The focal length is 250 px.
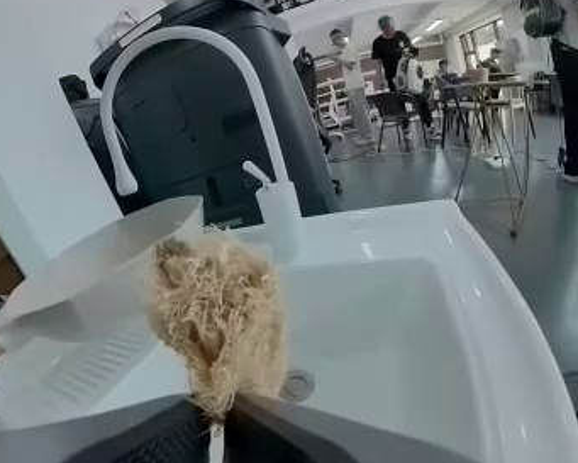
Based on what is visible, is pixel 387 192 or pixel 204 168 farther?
pixel 387 192

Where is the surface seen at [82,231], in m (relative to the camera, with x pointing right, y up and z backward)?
(-0.462, 0.013, -0.458)

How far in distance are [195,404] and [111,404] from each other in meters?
0.275

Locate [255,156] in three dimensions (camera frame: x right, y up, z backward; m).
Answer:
(-0.083, 0.194, -0.655)

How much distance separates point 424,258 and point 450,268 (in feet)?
0.116

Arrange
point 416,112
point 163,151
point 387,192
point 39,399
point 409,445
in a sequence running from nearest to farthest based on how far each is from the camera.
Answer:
point 409,445
point 39,399
point 163,151
point 387,192
point 416,112

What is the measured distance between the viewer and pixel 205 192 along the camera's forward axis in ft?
2.320

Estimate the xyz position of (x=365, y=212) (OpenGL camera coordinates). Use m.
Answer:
(0.124, 0.031, -0.427)

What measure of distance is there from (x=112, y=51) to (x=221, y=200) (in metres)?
0.499

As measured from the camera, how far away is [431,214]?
0.386 metres

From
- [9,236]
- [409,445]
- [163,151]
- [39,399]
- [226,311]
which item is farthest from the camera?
[163,151]

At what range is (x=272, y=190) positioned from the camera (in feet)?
1.176

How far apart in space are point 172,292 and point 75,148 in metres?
0.629

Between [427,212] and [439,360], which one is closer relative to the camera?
[439,360]

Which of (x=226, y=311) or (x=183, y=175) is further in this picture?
(x=183, y=175)

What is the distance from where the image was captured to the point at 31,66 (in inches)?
13.77

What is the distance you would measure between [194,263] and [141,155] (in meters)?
0.747

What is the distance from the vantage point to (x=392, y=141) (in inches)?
130.85

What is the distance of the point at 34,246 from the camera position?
0.359 metres

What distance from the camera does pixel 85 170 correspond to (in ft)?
1.597

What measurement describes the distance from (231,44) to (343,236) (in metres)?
0.299

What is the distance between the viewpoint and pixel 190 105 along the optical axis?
1.995ft

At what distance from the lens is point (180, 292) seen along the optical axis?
90mm
